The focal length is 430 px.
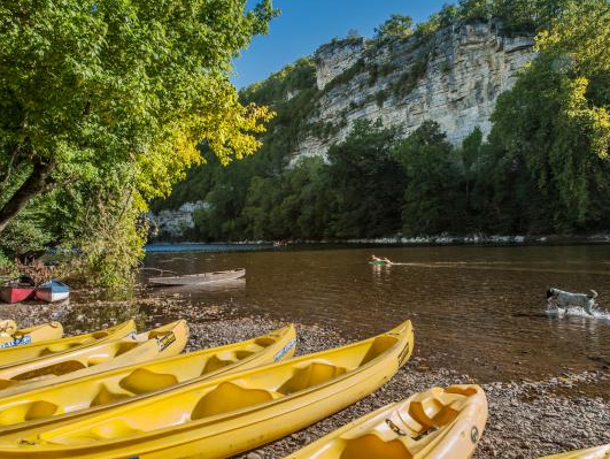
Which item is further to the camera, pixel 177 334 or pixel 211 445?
pixel 177 334

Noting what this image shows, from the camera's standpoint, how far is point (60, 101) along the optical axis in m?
9.81

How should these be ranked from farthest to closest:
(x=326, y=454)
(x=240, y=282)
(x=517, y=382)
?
(x=240, y=282) → (x=517, y=382) → (x=326, y=454)

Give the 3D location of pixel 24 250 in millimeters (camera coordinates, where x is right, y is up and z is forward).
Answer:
(-12568, -939, 19659)

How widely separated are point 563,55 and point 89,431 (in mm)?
54034

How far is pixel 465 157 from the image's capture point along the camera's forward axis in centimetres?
6038

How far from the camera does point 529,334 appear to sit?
983 centimetres

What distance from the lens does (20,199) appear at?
41.0 feet

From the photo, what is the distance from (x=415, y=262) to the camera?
28.2m

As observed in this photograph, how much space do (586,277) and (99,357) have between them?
18.6 m

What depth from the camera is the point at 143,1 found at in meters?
12.3

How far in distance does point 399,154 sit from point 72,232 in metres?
52.0

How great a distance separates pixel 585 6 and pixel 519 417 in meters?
59.9

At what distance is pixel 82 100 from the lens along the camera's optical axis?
33.2 ft

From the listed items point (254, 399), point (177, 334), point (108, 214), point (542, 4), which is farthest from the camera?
point (542, 4)

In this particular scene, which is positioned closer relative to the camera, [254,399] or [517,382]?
[254,399]

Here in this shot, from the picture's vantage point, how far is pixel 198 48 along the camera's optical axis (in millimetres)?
13580

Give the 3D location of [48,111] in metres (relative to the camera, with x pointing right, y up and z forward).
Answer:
(-5.92, 2.73, 10.18)

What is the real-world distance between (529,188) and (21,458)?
2177 inches

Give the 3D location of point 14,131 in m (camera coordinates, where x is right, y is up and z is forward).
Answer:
(-7.31, 2.45, 11.09)

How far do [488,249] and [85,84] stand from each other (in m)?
34.8

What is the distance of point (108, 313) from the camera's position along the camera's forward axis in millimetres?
13618

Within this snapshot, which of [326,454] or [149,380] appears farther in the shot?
[149,380]
